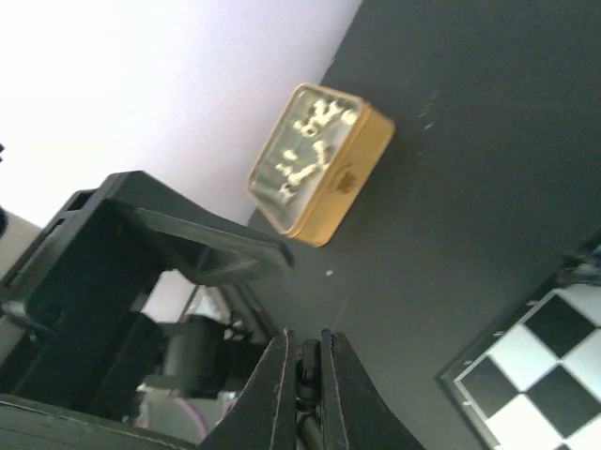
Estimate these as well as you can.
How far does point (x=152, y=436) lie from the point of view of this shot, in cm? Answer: 10.0 centimetres
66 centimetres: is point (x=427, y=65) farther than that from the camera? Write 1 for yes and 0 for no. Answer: 0
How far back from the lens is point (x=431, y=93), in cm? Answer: 40.8 centimetres
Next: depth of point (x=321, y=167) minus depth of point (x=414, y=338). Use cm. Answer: 18.2 centimetres
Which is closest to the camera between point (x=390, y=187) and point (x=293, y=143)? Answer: point (x=390, y=187)
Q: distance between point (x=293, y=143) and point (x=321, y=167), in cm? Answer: 9.5 centimetres
